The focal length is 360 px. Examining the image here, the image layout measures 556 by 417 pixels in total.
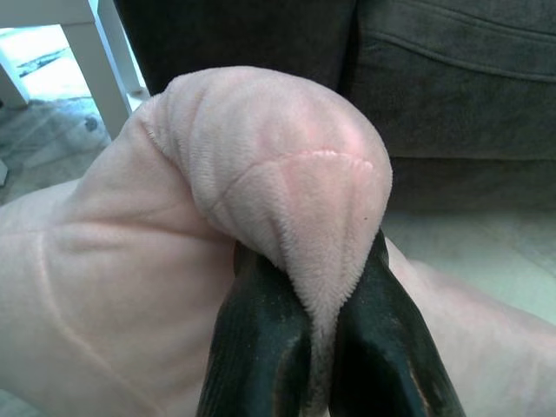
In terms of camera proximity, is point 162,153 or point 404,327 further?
point 162,153

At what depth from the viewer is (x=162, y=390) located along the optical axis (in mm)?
115

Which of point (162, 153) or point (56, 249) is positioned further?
point (56, 249)

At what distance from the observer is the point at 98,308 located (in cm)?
11.7

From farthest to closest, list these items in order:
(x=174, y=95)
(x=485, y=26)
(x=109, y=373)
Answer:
(x=485, y=26), (x=109, y=373), (x=174, y=95)

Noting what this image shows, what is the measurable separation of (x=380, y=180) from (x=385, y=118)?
1.183 ft

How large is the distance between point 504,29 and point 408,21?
0.325 ft

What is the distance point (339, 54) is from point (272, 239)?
1.139ft

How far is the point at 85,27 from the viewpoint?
546mm

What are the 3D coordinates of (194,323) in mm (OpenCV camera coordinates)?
(-27, 37, 111)

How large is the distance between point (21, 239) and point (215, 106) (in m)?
0.107

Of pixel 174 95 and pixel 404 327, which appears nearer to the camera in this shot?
pixel 404 327

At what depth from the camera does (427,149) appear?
17.51 inches

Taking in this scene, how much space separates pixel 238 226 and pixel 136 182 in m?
0.059

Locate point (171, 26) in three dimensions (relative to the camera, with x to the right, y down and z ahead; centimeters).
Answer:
(-10.3, -17.2, 33.0)

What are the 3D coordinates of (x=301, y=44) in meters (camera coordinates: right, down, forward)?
(0.021, -0.164, 0.351)

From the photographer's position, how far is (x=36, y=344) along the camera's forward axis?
122 millimetres

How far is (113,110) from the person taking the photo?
2.288ft

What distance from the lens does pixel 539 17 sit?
1.134 ft

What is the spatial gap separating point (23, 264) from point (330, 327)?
0.404 feet

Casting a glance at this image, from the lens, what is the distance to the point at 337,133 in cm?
6.3

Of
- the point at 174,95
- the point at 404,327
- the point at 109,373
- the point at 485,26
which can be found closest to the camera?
the point at 404,327

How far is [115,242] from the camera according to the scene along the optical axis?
114mm
